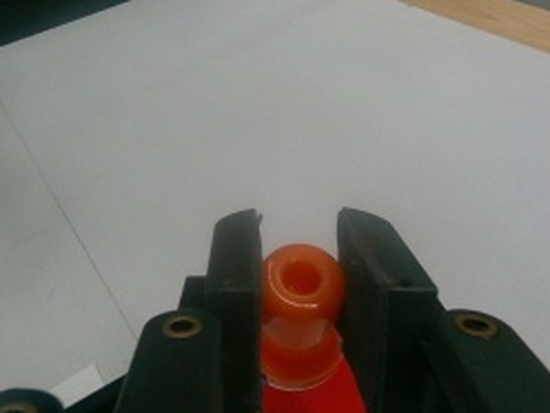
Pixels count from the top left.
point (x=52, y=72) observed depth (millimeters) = 357
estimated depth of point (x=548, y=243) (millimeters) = 205
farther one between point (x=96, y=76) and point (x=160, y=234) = point (x=96, y=76)
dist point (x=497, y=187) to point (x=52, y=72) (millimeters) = 313
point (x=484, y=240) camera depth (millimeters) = 209
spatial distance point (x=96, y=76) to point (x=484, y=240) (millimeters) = 280
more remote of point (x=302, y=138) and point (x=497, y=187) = point (x=302, y=138)
